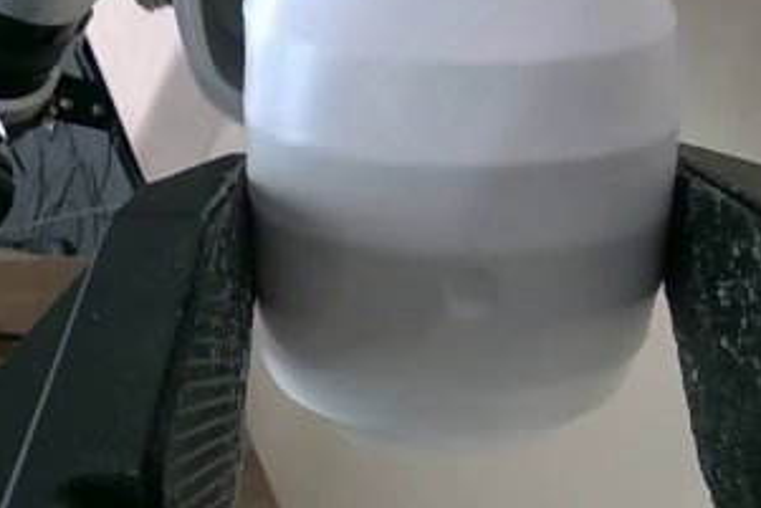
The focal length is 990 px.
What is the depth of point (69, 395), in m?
0.062
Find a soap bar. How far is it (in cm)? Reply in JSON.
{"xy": [458, 132], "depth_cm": 8.3}
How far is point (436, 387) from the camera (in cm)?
9.1
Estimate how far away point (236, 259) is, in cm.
8.7
